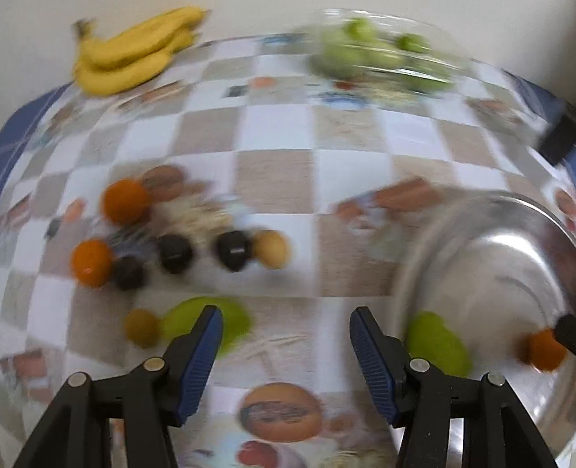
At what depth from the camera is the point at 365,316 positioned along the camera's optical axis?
104 millimetres

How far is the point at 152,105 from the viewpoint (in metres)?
0.273

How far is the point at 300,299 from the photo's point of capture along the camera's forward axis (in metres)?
0.175

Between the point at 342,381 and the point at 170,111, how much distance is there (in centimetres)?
29.9

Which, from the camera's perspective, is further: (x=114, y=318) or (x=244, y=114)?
(x=244, y=114)

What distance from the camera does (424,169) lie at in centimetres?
21.7

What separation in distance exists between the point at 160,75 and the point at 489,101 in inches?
17.98

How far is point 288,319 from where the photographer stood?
0.170m

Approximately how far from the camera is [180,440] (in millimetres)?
132

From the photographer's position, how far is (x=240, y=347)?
6.41 inches

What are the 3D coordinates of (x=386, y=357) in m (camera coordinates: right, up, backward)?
(0.032, -0.040, -0.080)

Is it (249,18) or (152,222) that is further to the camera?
(249,18)

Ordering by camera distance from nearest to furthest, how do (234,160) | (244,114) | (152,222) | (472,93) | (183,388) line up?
(183,388)
(152,222)
(234,160)
(244,114)
(472,93)

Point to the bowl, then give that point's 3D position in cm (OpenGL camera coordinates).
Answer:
(481, 227), at (15.1, 0.5, -17.8)

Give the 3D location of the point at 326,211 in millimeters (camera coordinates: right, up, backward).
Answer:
(29, 16, -202)

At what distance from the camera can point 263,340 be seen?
6.48 inches

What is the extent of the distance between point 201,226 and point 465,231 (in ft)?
0.651

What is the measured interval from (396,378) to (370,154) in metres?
0.194
